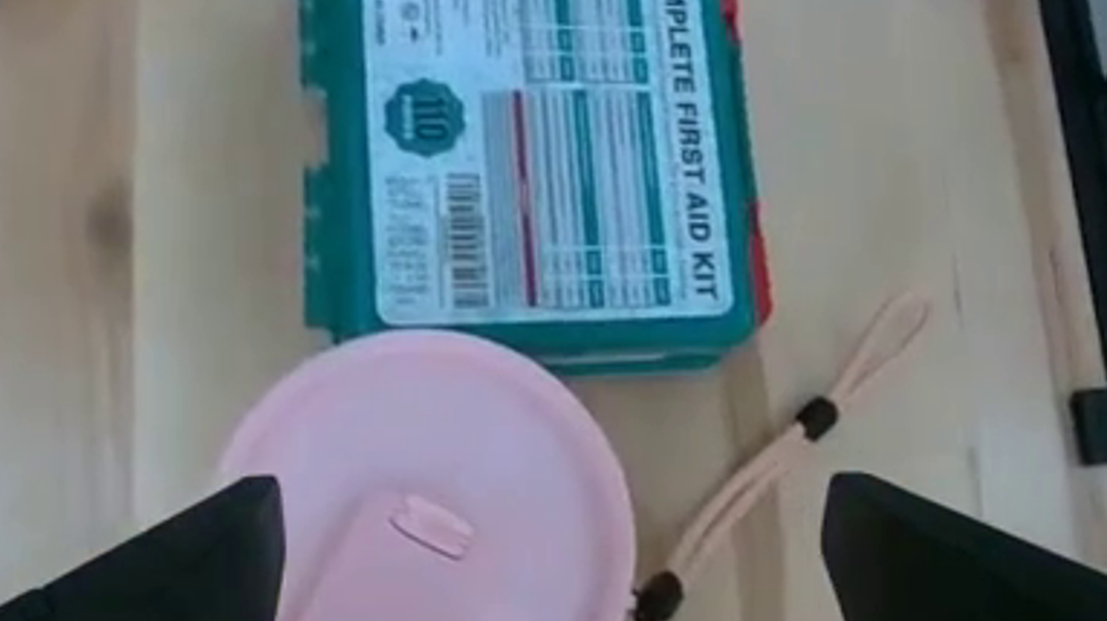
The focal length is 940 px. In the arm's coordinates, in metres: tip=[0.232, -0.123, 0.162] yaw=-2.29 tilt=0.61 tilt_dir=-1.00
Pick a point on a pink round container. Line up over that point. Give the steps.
Pink round container: pixel (455, 602)
Going straight down, the gripper lands at: (447, 547)
Offset right in the picture ~ 0.002 m
Offset up in the picture ~ -0.011 m
Picture right, in the arm's axes = (cos(yaw), sin(yaw)) = (cos(-2.29), sin(-2.29)) = (-0.659, -0.752)
Picture up, in the arm's axes = (-sin(yaw), cos(yaw)) = (0.752, -0.659)
Move = offset right * picture right + offset up * picture up = 0.002 * (-0.659, -0.752) + (-0.011) * (0.752, -0.659) = (-0.010, 0.006) m
New position = tip + move = (0.232, -0.123) + (-0.010, 0.006) = (0.222, -0.117) m
Distance to move = sqrt((-0.010)**2 + 0.006**2) = 0.012 m
Lined up already (within 0.02 m)? 0.012 < 0.02, so yes
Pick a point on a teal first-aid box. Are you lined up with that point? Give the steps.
Teal first-aid box: pixel (533, 212)
Going straight down, the gripper lands at: (447, 547)
Offset right in the picture ~ 0.027 m
Offset up in the picture ~ 0.087 m
Picture right, in the arm's axes = (cos(yaw), sin(yaw)) = (cos(-2.29), sin(-2.29)) = (-0.659, -0.752)
Picture up, in the arm's axes = (-sin(yaw), cos(yaw)) = (0.752, -0.659)
Move = offset right * picture right + offset up * picture up = 0.027 * (-0.659, -0.752) + 0.087 * (0.752, -0.659) = (0.048, -0.078) m
New position = tip + move = (0.232, -0.123) + (0.048, -0.078) = (0.280, -0.201) m
Distance to move = sqrt(0.048**2 + (-0.078)**2) = 0.092 m
Lined up (within 0.02 m)? 0.092 >= 0.02, so no
